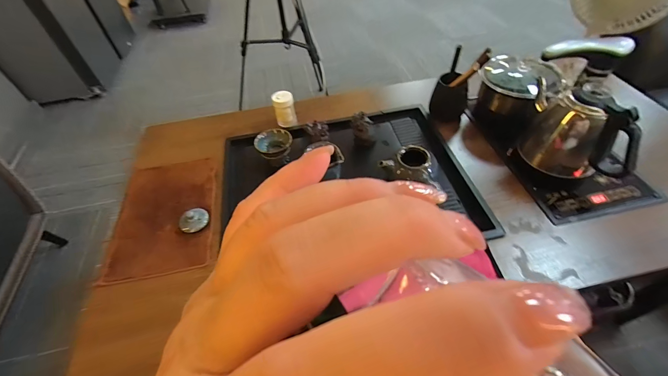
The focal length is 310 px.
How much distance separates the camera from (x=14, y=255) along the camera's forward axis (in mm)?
973

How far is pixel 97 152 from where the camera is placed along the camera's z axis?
160.2 cm

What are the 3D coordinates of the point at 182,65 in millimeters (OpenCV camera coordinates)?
(-1028, -830, 2079)

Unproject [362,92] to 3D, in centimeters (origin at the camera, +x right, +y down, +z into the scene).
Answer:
(7.6, -24.9, 80.3)

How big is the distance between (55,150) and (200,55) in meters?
1.03

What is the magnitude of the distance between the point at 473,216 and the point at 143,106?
2000 mm

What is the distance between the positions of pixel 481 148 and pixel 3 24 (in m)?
2.44

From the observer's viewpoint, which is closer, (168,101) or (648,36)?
(648,36)

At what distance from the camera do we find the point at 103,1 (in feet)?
6.65

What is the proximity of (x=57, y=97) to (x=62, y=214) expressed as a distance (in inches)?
43.71

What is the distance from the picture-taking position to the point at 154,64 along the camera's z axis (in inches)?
82.88

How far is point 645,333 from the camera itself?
880 mm

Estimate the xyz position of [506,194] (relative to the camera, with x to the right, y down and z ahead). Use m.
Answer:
(0.323, 0.013, 0.574)

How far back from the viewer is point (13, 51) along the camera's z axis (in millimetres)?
1711

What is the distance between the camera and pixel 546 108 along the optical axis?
1.855 feet

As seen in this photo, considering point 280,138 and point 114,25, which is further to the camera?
point 114,25

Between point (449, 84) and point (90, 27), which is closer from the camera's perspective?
point (449, 84)

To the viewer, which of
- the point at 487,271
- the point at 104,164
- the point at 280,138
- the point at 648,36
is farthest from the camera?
the point at 104,164

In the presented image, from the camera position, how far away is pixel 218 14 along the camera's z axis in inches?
95.55

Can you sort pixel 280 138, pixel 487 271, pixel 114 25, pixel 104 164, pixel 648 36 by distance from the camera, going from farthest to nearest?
pixel 114 25
pixel 104 164
pixel 648 36
pixel 280 138
pixel 487 271

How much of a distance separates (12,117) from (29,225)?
123.2cm

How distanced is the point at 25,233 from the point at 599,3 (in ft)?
5.60

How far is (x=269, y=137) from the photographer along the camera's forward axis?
64.2cm
